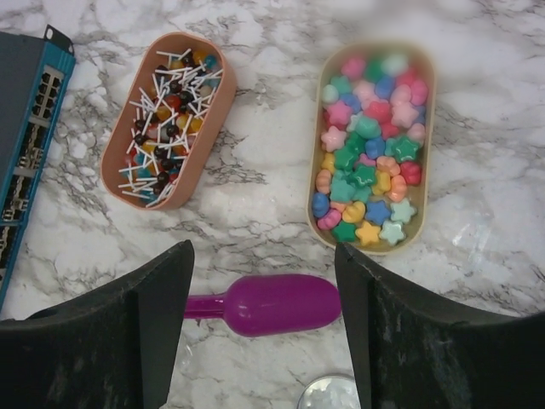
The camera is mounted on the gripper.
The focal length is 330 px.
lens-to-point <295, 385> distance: 336 mm.
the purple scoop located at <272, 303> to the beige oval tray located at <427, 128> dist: 211 mm.
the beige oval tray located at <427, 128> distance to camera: 289 mm.
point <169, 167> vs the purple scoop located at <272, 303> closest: The purple scoop located at <272, 303>.
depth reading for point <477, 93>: 312 mm.
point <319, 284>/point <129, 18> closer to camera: Point <319, 284>.
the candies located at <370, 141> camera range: 310 mm.
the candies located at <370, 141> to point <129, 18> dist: 348 mm.
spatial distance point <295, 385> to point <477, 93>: 336 mm.
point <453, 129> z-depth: 316 mm.
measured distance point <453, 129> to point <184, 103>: 278 mm.
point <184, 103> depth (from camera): 367 mm.
